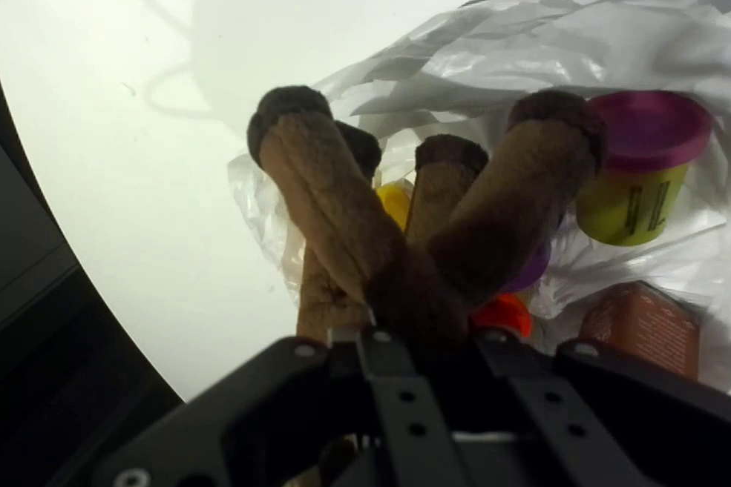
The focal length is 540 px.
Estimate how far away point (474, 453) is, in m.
0.092
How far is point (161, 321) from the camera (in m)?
0.638
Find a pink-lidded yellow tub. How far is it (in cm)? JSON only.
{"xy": [636, 184], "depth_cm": 22.2}
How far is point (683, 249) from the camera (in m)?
0.271
